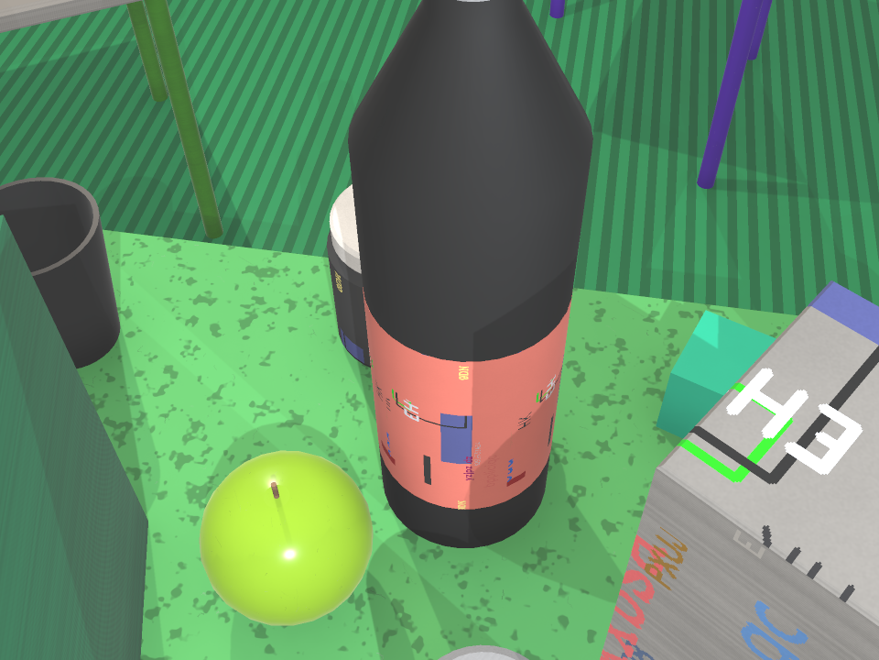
Input: Between the point at 836,421 and the cup at pixel 76,279, how far is it?
A. 17.4 inches
B. 108.4 inches
C. 32.0 inches
D. 58.9 inches
Output: A
Input: what is distance between the point at 433,323 and the point at 408,503
A. 5.9 inches
B. 1.8 inches
C. 3.3 inches
Output: A
Input: how far is the point at 680,382 from the point at 379,636 in real life
A. 7.8 inches
B. 4.8 inches
Output: A
Input: Tell me how far into the scene the cup at pixel 76,279 sits, measured from the camera.
A. 21.0 inches
B. 9.9 inches
Output: A
Input: how far apart the point at 383,426 and the point at 123,44
A. 206.5 inches
B. 117.2 inches
C. 37.7 inches
D. 66.5 inches
Output: D
Input: Report the depth value at the point at 383,426.
A. 18.5 inches
B. 27.3 inches
Output: A
Input: Can you tell me whether the point at 408,503 or the point at 433,323 is closer to the camera?
A. the point at 408,503
B. the point at 433,323
Output: B
